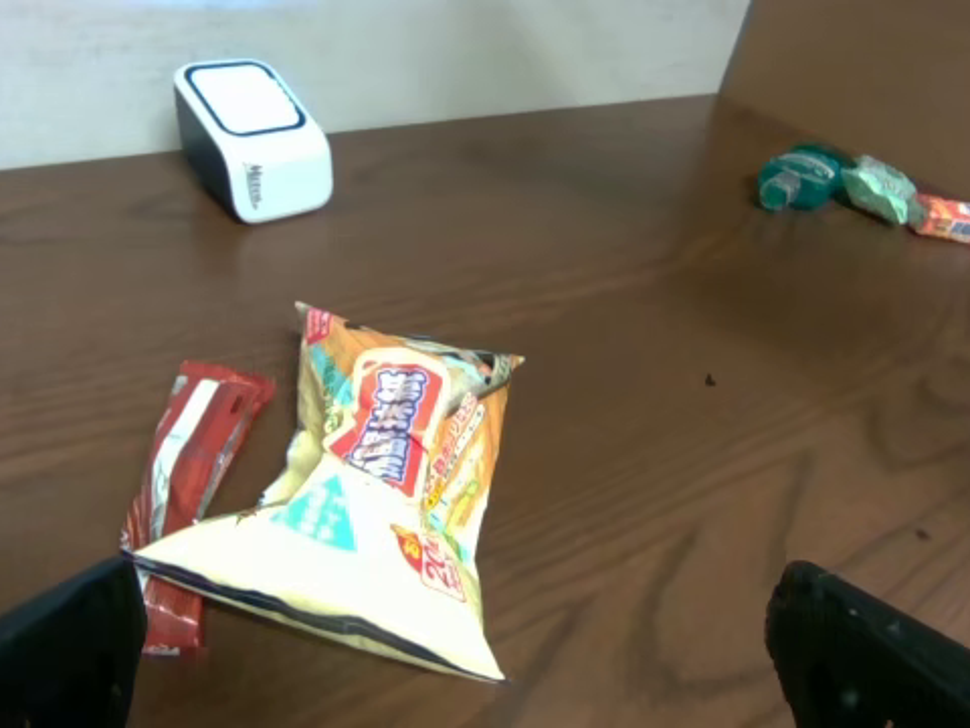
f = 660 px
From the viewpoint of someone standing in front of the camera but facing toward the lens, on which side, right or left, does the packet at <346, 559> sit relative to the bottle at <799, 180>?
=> right
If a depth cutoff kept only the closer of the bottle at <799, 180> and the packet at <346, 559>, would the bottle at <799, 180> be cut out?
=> yes
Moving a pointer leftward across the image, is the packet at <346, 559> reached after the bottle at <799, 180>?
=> yes
